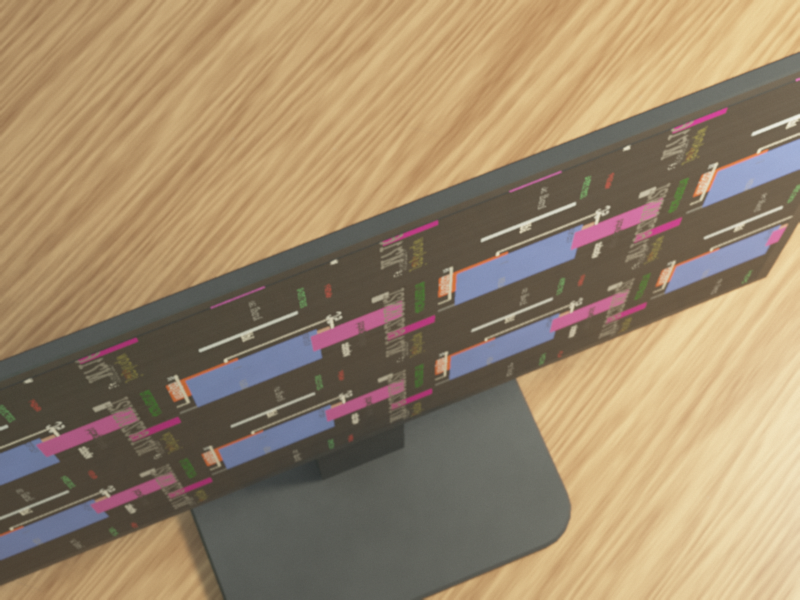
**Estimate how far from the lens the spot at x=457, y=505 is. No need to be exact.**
About 41 inches

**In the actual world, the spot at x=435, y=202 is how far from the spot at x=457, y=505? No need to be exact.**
About 16 inches

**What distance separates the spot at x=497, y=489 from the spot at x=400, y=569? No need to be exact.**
About 3 inches

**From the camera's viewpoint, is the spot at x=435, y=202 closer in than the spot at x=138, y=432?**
Yes

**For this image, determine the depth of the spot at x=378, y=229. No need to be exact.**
About 26 inches

